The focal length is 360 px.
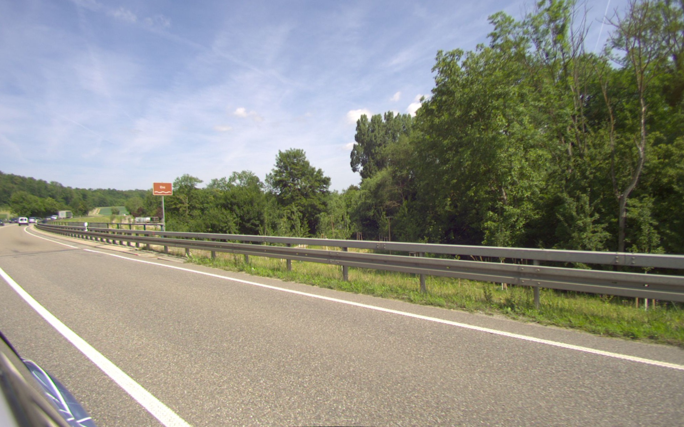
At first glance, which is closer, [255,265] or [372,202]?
[255,265]

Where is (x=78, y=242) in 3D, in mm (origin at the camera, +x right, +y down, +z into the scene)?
(-17129, 1978, 23629)

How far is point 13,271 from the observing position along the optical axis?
34.9ft

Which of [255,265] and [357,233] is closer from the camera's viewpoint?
[255,265]

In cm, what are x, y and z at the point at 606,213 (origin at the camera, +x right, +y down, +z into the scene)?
(1593, 8, 2099)

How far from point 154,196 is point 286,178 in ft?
149

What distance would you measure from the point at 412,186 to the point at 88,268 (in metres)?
53.7

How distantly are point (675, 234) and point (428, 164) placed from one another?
15499 millimetres

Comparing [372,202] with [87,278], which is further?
[372,202]

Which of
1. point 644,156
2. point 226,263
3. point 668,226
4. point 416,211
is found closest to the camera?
point 226,263

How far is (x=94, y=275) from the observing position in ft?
30.7

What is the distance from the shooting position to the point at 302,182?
64.0m

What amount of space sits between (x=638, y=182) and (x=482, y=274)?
51.1 feet

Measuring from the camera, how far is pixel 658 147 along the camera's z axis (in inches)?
764

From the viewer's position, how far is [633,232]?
19.2m

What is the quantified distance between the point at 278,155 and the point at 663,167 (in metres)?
54.5

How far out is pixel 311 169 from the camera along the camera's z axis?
220ft

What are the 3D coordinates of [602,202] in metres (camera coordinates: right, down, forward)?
(15.62, -0.57, 20.89)

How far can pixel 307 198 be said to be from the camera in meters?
69.4

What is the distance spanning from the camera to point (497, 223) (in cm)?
2766

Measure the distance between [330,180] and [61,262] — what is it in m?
55.3

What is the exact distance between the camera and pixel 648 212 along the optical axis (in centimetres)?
1762

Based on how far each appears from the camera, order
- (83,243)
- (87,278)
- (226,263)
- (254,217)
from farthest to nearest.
(254,217), (83,243), (226,263), (87,278)
